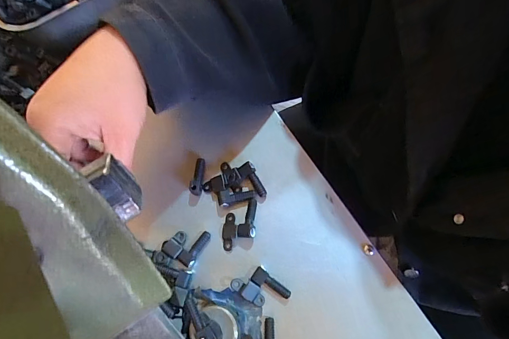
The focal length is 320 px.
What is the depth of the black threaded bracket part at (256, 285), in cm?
27.8
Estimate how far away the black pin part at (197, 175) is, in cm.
30.7
